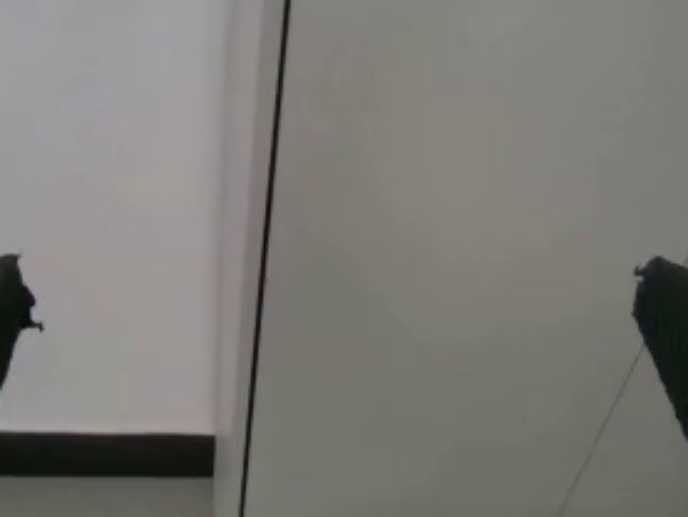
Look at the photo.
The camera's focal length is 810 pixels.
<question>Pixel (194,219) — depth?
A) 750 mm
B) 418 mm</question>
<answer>A</answer>
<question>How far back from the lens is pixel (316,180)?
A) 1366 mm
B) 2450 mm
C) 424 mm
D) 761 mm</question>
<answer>C</answer>
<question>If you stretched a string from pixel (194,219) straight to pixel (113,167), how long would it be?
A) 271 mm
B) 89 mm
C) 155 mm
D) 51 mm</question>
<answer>B</answer>
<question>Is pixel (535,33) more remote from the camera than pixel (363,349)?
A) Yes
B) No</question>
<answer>B</answer>
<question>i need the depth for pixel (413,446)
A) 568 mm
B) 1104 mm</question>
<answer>A</answer>
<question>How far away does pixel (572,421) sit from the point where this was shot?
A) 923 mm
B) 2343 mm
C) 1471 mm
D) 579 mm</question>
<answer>D</answer>
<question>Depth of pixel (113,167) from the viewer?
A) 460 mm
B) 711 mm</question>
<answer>B</answer>
